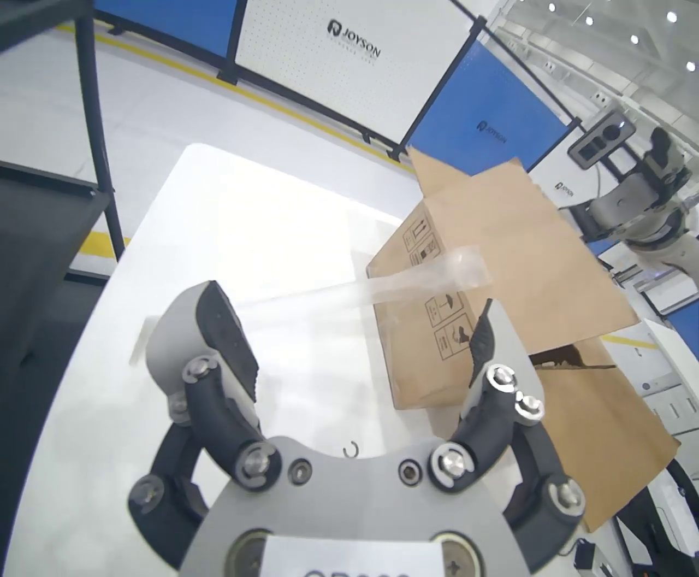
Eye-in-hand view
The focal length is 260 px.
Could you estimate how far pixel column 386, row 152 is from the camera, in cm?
242.6 cm
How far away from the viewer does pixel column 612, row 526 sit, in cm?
118.7 cm
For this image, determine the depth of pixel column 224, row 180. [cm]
41.4 cm
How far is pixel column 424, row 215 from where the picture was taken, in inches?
13.5 in
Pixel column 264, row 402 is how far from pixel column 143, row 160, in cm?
136.7 cm
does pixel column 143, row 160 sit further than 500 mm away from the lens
yes
